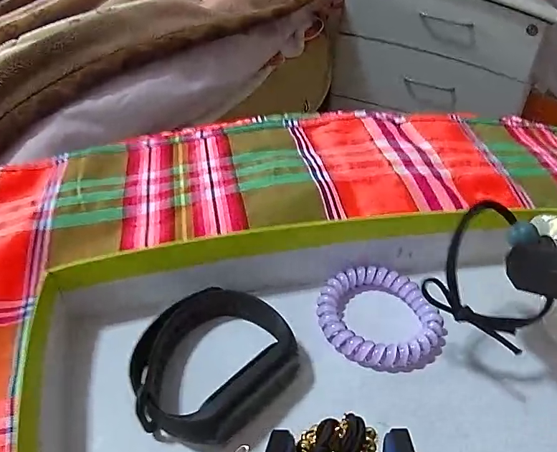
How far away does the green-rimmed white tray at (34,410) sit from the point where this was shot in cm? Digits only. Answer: 12.4
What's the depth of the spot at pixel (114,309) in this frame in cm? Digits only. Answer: 17.7
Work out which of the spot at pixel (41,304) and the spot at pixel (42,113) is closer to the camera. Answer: spot at pixel (41,304)
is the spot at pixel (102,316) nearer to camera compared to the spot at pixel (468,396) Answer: No.
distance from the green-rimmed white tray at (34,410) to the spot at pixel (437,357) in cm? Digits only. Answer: 15.7
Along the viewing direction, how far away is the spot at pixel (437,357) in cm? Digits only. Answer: 16.7
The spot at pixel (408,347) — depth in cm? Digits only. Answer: 16.5
